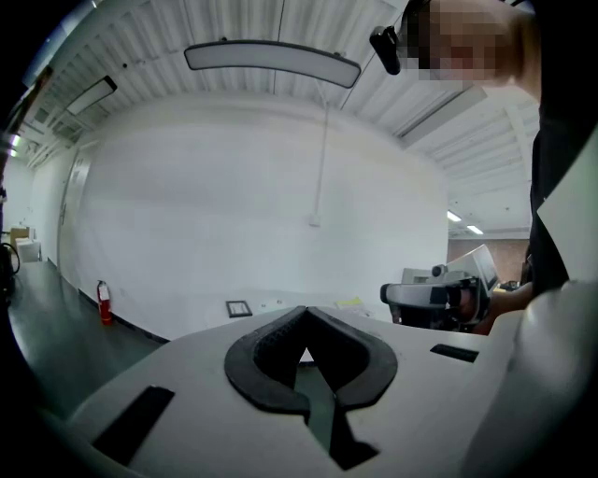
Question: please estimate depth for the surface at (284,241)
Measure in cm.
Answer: Maybe 102.7 centimetres.

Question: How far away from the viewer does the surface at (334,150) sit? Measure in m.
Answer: Somewhere near 1.121 metres.

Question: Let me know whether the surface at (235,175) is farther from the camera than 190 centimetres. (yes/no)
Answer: no

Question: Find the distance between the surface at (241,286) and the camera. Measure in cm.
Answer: I'd estimate 96.0 centimetres.

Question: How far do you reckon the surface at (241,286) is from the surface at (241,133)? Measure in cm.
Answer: 122.7 centimetres

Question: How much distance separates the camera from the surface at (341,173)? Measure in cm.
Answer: That's 112.7 centimetres.

